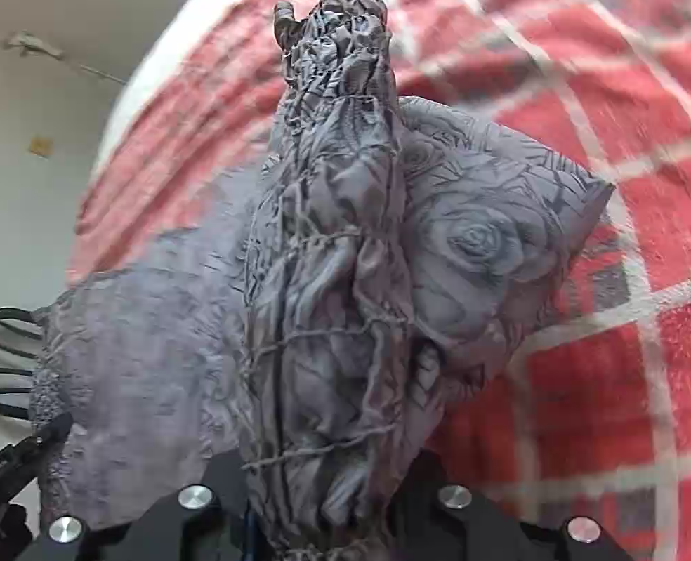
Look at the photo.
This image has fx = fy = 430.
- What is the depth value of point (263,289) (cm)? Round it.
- 8 cm
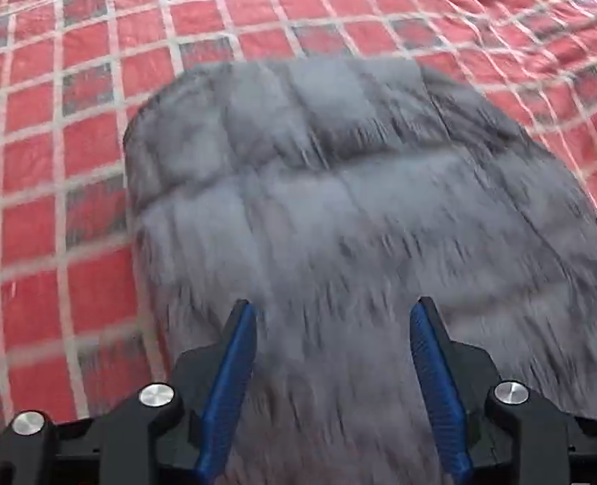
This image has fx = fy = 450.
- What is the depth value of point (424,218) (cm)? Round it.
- 17 cm
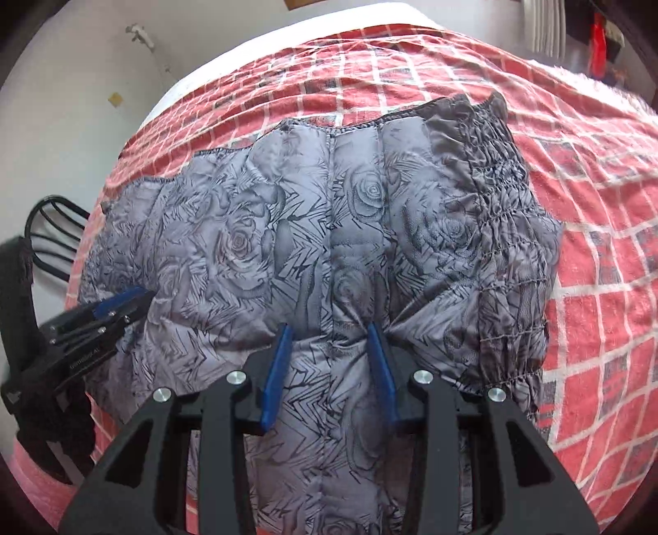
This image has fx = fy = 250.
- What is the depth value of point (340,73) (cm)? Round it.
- 26 cm
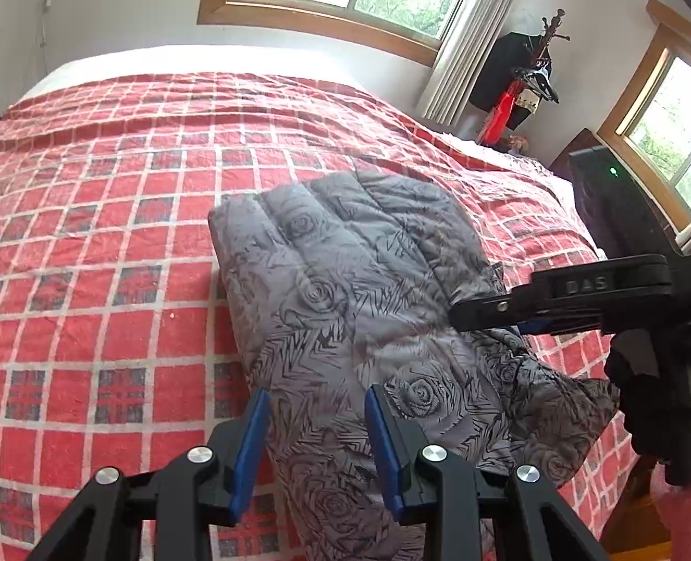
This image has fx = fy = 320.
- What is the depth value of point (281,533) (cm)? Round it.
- 16 cm
